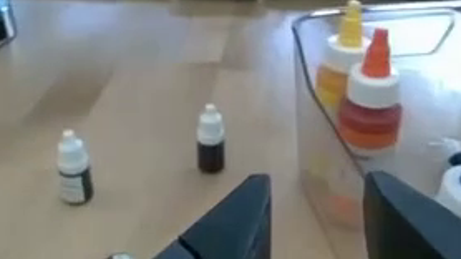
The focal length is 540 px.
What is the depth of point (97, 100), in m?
0.452
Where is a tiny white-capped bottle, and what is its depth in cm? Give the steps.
Position in the image: (73, 160)
Endpoints: (70, 129), (78, 204)
Apparent span = √((78 - 70)² + (204 - 129)²) = 75 px
Actual span ≈ 4.8 cm
Distance = focal length × actual span / apparent span = 540 × 4.8 / 75 = 34.6 cm
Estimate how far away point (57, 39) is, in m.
0.553
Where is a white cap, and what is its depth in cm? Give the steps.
Position in the image: (209, 122)
Endpoints: (211, 103), (211, 145)
Apparent span = 145 - 103 = 42 px
Actual span ≈ 2.8 cm
Distance = focal length × actual span / apparent span = 540 × 2.8 / 42 = 36.0 cm
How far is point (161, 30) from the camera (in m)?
0.581
